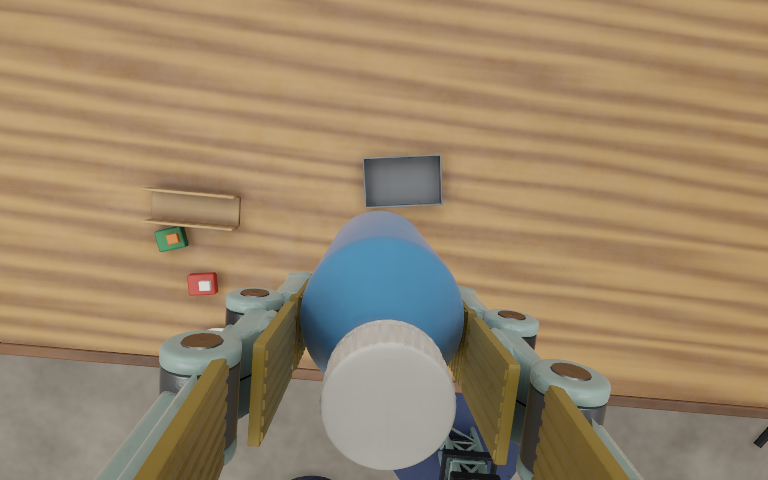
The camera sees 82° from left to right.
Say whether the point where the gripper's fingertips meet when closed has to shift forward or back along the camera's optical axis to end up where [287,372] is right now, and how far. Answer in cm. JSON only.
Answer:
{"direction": "back", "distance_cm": 3.5}

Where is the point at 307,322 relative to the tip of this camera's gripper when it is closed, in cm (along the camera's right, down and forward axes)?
(-2.7, -0.8, -3.1)

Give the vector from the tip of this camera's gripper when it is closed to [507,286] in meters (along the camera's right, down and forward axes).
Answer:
(0.237, 0.050, 0.648)

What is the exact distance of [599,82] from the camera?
79.2 centimetres

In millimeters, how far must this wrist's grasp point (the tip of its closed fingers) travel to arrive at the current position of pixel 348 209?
635

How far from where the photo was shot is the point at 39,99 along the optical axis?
787mm

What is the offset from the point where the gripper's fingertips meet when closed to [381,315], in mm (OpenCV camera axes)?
(1, -16, -60)

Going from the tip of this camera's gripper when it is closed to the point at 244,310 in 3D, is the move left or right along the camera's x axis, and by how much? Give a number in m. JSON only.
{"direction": "left", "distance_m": 0.049}

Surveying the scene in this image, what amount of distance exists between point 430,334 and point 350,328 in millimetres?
26

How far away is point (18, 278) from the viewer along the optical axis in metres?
0.833

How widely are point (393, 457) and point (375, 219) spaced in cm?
14.4

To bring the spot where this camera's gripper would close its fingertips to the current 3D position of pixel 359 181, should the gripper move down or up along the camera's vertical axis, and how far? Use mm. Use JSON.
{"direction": "up", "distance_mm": 146}

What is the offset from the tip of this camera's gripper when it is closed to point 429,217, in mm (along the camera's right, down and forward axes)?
(86, -81, 628)

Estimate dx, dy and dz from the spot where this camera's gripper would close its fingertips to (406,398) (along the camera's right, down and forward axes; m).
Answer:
(0.007, 0.000, -0.088)

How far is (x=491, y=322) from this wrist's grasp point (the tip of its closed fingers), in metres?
0.051

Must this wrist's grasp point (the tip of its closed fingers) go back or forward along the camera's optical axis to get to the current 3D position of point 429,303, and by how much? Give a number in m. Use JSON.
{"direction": "back", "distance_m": 0.046}

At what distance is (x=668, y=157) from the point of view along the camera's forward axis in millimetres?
813

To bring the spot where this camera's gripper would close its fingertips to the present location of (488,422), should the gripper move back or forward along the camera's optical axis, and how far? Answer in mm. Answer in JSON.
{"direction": "back", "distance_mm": 56}

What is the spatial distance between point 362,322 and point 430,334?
0.024m

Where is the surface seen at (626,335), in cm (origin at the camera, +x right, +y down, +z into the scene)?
(47.1, 18.5, 86.1)
